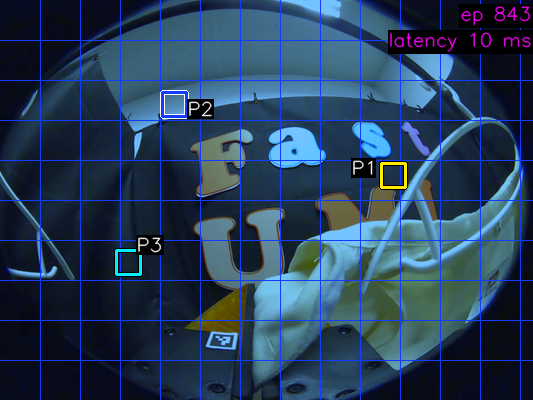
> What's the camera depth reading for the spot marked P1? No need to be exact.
24 inches
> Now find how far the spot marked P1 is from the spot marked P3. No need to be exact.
45 inches
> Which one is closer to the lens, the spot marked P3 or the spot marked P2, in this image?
the spot marked P3
